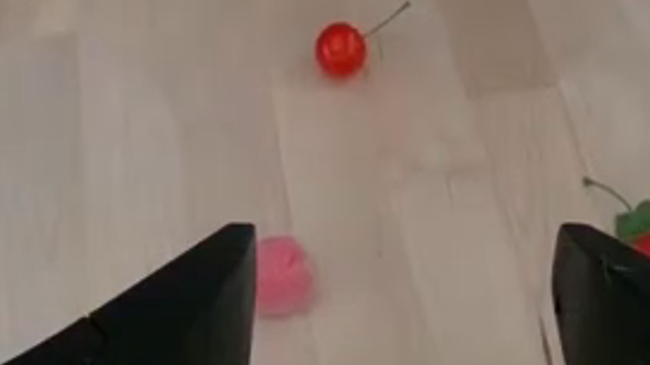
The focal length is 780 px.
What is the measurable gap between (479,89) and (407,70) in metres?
0.037

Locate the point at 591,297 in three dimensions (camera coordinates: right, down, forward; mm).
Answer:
(31, 13, 91)

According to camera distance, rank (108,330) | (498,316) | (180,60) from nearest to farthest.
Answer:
(108,330), (498,316), (180,60)

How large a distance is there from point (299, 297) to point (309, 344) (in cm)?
2.1

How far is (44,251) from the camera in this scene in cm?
35.2

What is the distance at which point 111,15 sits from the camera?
1.307ft

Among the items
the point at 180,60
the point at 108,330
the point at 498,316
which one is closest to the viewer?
the point at 108,330

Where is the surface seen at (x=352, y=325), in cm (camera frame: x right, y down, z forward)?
(1.2, 6.1, 33.9)

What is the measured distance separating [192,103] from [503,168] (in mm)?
153

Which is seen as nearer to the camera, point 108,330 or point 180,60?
point 108,330

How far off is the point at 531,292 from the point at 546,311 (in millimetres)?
10

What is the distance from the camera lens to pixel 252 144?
0.371 meters

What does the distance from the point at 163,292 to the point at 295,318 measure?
0.261 meters

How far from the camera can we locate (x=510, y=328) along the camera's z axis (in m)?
0.339

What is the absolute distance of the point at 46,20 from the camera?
0.397m

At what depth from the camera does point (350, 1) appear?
40.1 cm

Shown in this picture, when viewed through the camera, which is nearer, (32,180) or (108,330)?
(108,330)

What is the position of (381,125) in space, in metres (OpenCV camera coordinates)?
(0.027, -0.028, 0.374)

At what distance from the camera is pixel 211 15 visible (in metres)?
0.398

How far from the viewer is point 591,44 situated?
39.2cm

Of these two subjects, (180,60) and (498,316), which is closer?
(498,316)

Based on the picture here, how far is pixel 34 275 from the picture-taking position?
1.141 ft

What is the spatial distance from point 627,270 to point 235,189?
286 mm
